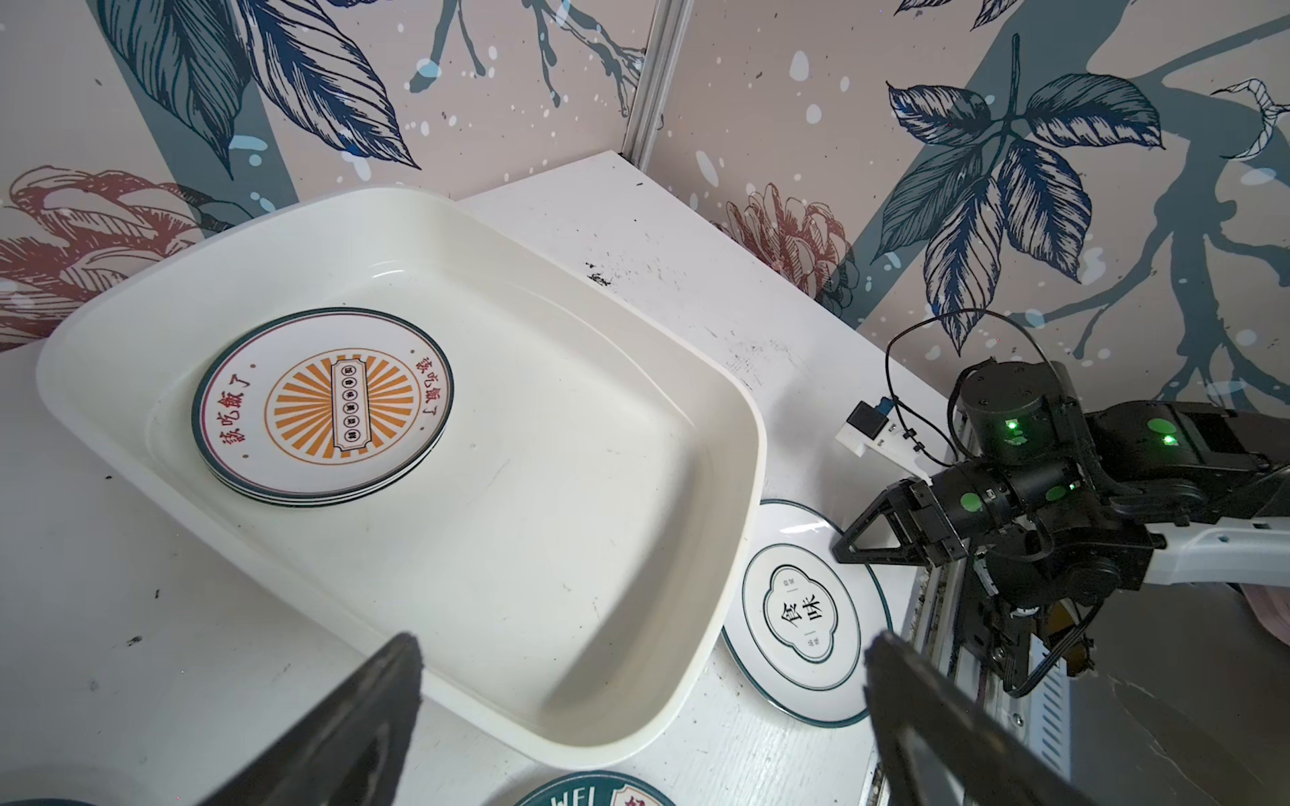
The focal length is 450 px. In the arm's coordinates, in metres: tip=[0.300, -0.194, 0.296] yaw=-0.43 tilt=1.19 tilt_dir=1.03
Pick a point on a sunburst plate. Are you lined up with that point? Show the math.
Sunburst plate: at (321, 408)
Spot straight below the gripper: (539, 750)
Offset right in the image ≈ -0.203 m
Offset up in the image ≈ 0.218 m
Image right, in the arm's axes = (cos(yaw), sin(yaw)) = (cos(-0.43), sin(-0.43)) = (0.909, -0.417)
Image up, in the arm's axes = (-sin(yaw), cos(yaw)) = (0.417, 0.909)
Move = offset right × image right + offset up × image up = -0.203 × (0.909, -0.417) + 0.218 × (0.417, 0.909) = (-0.094, 0.283) m
New position = tip + move = (0.300, -0.194) + (-0.094, 0.283) = (0.206, 0.089) m
Length of the move = √((-0.094)² + 0.283²) = 0.298 m
Lined up (within 0.02 m)? 0.298 ≥ 0.02, so no
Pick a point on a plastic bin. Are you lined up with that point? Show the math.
Plastic bin: at (558, 522)
Spot straight below the gripper: (539, 750)
Offset right in the image ≈ 0.004 m
Offset up in the image ≈ 0.157 m
Image right, in the arm's axes = (cos(yaw), sin(yaw)) = (cos(-0.43), sin(-0.43)) = (0.909, -0.417)
Image up, in the arm's axes = (-sin(yaw), cos(yaw)) = (0.417, 0.909)
Move = offset right × image right + offset up × image up = 0.004 × (0.909, -0.417) + 0.157 × (0.417, 0.909) = (0.069, 0.141) m
New position = tip + move = (0.300, -0.194) + (0.069, 0.141) = (0.369, -0.053) m
Length of the move = √(0.069² + 0.141²) = 0.157 m
Lined up (within 0.02 m)? 0.157 ≥ 0.02, so no
